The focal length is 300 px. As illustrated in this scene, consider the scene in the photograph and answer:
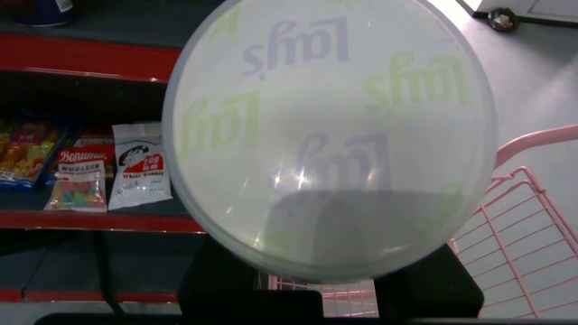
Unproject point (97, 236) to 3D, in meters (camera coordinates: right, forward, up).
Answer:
(-0.639, 1.017, -0.243)

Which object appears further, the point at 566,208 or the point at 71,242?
the point at 566,208

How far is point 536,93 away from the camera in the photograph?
2.299 metres

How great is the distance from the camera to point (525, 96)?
2263 mm

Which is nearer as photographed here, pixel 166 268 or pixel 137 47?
pixel 137 47

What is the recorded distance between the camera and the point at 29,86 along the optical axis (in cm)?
73.6

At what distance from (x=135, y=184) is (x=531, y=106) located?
9.053 ft

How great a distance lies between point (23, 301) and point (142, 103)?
0.762 metres

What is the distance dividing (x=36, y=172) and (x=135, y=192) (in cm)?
22.7

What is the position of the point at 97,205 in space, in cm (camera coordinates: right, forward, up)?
(-41.4, 65.6, -8.7)

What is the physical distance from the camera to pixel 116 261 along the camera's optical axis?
980 millimetres

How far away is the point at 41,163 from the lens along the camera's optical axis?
684 mm

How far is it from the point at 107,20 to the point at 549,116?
9.410ft

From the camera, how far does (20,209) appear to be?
2.112ft

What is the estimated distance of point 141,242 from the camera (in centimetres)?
101.9

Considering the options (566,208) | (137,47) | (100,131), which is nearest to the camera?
(137,47)

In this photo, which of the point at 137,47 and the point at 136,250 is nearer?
the point at 137,47

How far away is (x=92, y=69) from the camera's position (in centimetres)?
35.5

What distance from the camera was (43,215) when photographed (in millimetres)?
647

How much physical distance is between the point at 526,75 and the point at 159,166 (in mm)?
2801

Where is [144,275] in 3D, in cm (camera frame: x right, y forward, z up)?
(-45.5, 96.3, -35.6)

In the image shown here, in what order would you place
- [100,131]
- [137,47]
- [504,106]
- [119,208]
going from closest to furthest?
[137,47] < [119,208] < [100,131] < [504,106]

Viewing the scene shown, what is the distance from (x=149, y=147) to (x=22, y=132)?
1.045 ft
